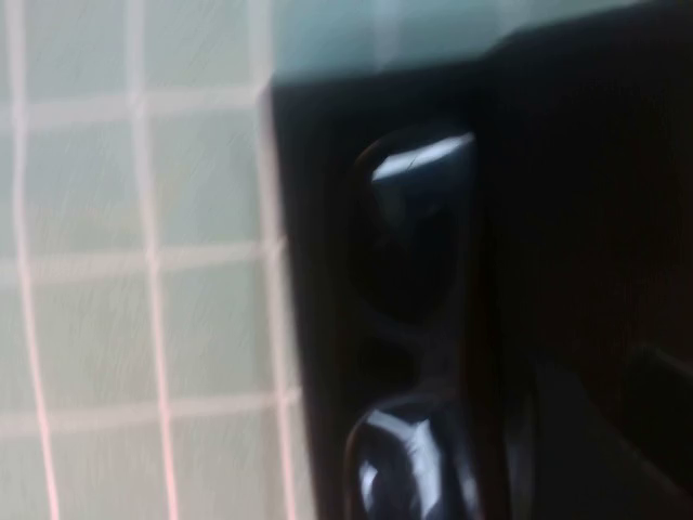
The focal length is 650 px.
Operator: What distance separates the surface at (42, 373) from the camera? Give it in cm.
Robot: 23.8 centimetres.
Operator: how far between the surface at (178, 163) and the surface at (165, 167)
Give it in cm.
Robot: 0.5 centimetres.
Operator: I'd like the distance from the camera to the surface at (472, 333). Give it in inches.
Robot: 7.4 inches.
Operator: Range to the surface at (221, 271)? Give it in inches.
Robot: 9.4 inches.
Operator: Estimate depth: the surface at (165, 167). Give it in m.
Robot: 0.239 metres.
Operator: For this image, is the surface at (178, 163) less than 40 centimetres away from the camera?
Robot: Yes.
